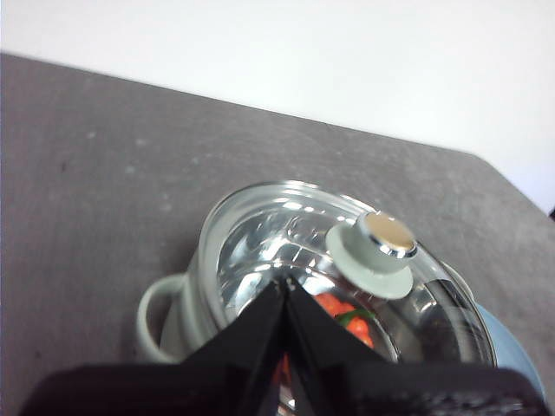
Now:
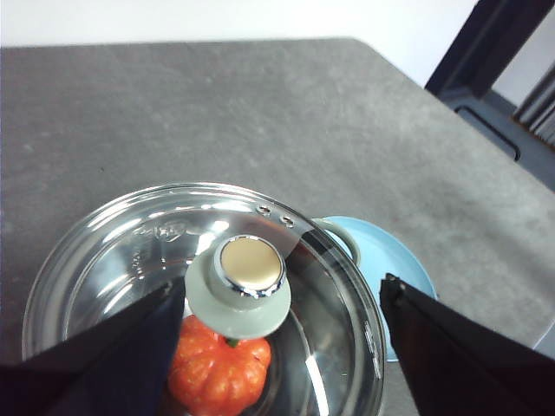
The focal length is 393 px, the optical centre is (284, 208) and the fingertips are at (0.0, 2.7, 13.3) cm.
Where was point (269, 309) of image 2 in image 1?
[392, 280]
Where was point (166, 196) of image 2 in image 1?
[304, 196]
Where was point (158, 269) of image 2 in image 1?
[286, 266]
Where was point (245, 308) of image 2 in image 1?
[375, 271]
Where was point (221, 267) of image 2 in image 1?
[365, 225]
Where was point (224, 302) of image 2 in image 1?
[359, 260]
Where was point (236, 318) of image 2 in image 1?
[366, 275]
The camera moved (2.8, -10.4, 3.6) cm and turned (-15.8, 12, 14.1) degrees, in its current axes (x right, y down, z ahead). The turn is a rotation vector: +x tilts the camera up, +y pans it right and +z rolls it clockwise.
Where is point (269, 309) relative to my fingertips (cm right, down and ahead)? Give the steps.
Same point in image 1: (392, 280)
Lens distortion: small
With the camera's turn undone = (392, 280) rotated by (15.8, -12, -14.1) degrees = (308, 153)
Parallax in y = 153 - 309 = -156 px
Pixels from centre = 153 - 208 = -55 px
Depth = (focal length * move down - pixels from centre * move ahead) / parallax = (393 * (-10.4) - (-55) * 3.6) / (-156) = (-4087.2 - (-198)) / (-156) = -3889.2 / (-156) = 24.9 cm
Right of the camera = (x - centre x) * depth / focal length = (269 - 284) * 24.9 / 393 = -1.0 cm
Down from the camera = (y - centre y) * depth / focal length = (309 - 208) * 24.9 / 393 = 6.4 cm
Offset = (right, down, depth) - fingertips = (-1.0, 6.4, 24.9) - (0.0, 2.7, 13.3) = (-1.0, 3.7, 11.6) cm
Is that point where the fingertips would close? no
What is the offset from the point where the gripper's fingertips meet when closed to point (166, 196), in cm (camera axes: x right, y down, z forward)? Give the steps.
Same point in image 1: (304, 196)
Lens distortion: small
With the camera's turn undone = (304, 196) rotated by (15.8, -12, -14.1) degrees = (203, 89)
Parallax in y = 89 - 196 = -107 px
Pixels from centre = 89 - 208 = -119 px
Depth = (focal length * move down - pixels from centre * move ahead) / parallax = (393 * (-10.4) - (-119) * 3.6) / (-107) = (-4087.2 - (-428.4)) / (-107) = -3658.8 / (-107) = 34.2 cm
Right of the camera = (x - centre x) * depth / focal length = (166 - 284) * 34.2 / 393 = -10.3 cm
Down from the camera = (y - centre y) * depth / focal length = (196 - 208) * 34.2 / 393 = -1.0 cm
Offset = (right, down, depth) - fingertips = (-10.3, -1.0, 34.2) - (0.0, 2.7, 13.3) = (-10.3, -3.7, 20.9) cm
Is that point where the fingertips would close? no
